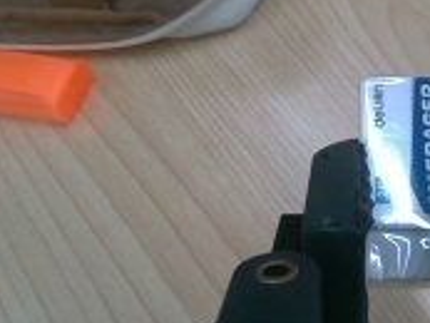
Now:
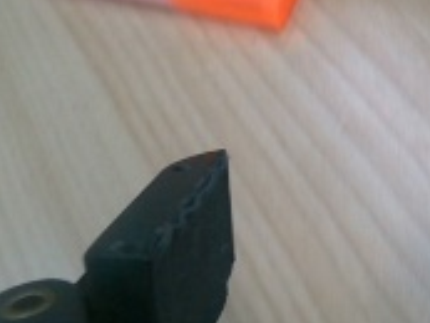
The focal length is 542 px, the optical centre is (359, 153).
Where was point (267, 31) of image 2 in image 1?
[56, 124]
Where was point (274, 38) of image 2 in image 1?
[63, 130]
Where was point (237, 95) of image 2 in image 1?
[25, 187]
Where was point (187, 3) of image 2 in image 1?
out of view
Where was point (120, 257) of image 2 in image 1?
on the gripper
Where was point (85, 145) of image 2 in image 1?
out of view
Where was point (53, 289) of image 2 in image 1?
on the gripper
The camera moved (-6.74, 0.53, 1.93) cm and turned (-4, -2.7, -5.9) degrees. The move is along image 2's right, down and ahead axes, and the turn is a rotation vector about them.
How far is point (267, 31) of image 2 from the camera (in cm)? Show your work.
Match in image 1: (56, 124)
Lens distortion: small
Without the rotation = (56, 124) rotated by (4, 2.7, 5.9) degrees = (93, 58)
Shift in x = 93 − 267 = -174 px
Pixels from centre = 93 − 359 = -266 px
Depth = (focal length × move right − pixels from centre × move ahead) ÷ shift = (542 × (-6.74) − (-266) × 1.93) ÷ (-174) = (-3653.08 − (-513.38)) ÷ (-174) = -3139.7 ÷ (-174) = 18.0 cm
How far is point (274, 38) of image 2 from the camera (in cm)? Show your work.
Match in image 1: (63, 130)
Lens distortion: small
Without the rotation = (63, 130) rotated by (4, 2.7, 5.9) degrees = (99, 64)
Shift in x = 99 − 274 = -175 px
Pixels from centre = 99 − 359 = -260 px
Depth = (focal length × move right − pixels from centre × move ahead) ÷ shift = (542 × (-6.74) − (-260) × 1.93) ÷ (-175) = (-3653.08 − (-501.8)) ÷ (-175) = -3151.28 ÷ (-175) = 18.0 cm
